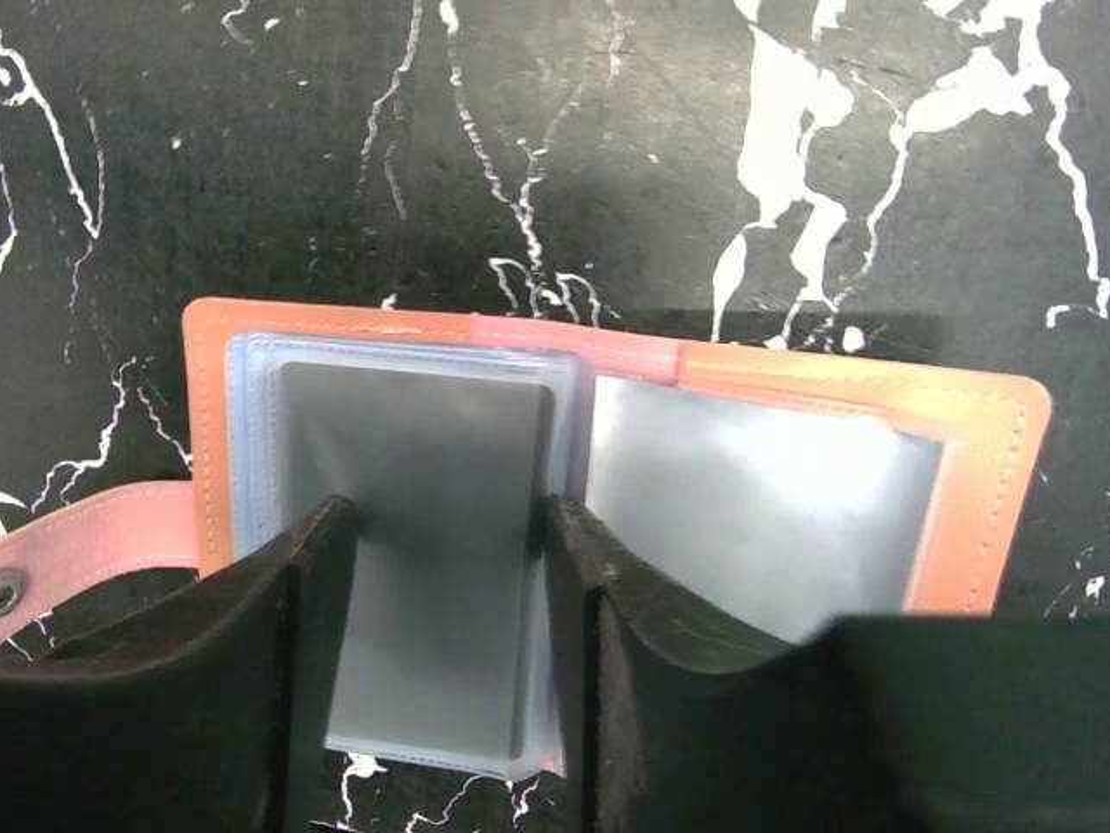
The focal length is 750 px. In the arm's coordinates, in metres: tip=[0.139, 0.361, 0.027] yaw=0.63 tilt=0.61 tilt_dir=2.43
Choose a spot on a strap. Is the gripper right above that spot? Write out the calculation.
Strap: pixel (118, 533)
Where the gripper would land: (445, 513)
Error right in the image ≈ -0.072 m
Error up in the image ≈ -0.008 m
Image right, in the arm's axes = (cos(yaw), sin(yaw)) = (cos(0.63), sin(0.63)) = (0.808, 0.589)
Image up, in the arm's axes = (-sin(yaw), cos(yaw)) = (-0.589, 0.808)
Move = error right * image right + error up * image up = -0.072 * (0.808, 0.589) + (-0.008) * (-0.589, 0.808) = (-0.053, -0.049) m
Target = tip + move = (0.139, 0.361) + (-0.053, -0.049) = (0.086, 0.312) m
Length of the move = sqrt((-0.053)^2 + (-0.049)^2) = 0.072 m
Lined up (within 0.02 m)? 0.072 >= 0.02, so no
